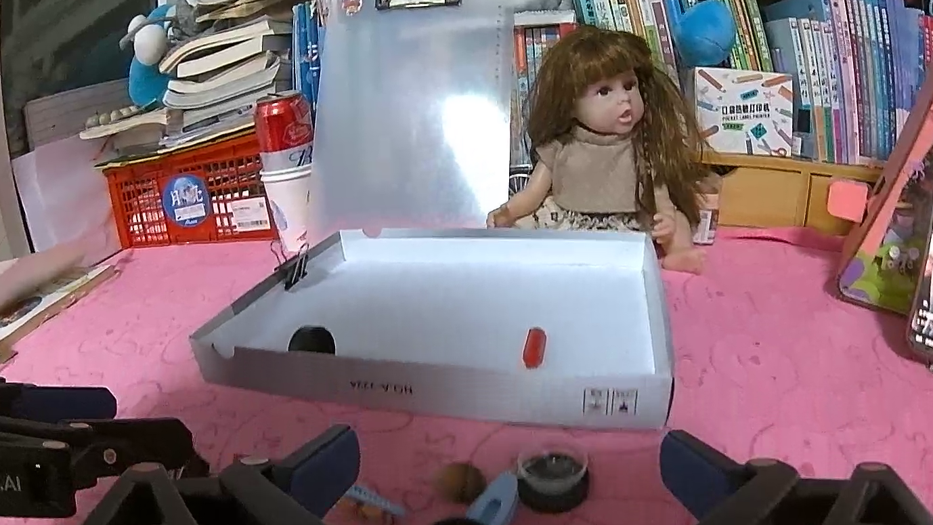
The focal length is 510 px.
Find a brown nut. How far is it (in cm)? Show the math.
Position in the image: (461, 480)
Opposite edges: (445, 467), (476, 498)
Apparent size = sqrt((476 - 445)^2 + (498 - 467)^2) = 44 px
True size ≈ 1.9 cm
Depth = focal length * true size / apparent size = 510 * 1.9 / 44 = 22.0 cm
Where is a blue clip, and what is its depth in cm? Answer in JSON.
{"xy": [497, 506], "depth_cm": 19.8}
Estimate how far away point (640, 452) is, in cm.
23.8
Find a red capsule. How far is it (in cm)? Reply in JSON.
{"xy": [535, 347], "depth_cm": 31.3}
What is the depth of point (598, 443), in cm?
24.5
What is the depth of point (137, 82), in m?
0.56
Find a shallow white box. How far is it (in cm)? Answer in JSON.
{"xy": [453, 391], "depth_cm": 25.7}
